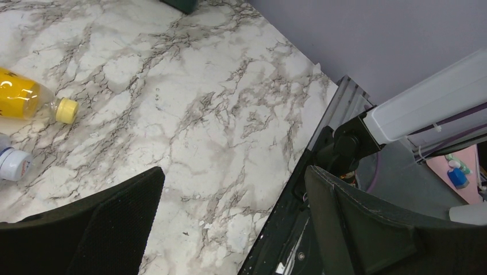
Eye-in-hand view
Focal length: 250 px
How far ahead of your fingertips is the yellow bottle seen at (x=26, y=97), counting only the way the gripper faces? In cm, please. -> roughly 13.7 centimeters
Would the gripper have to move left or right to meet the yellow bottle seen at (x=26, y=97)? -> left
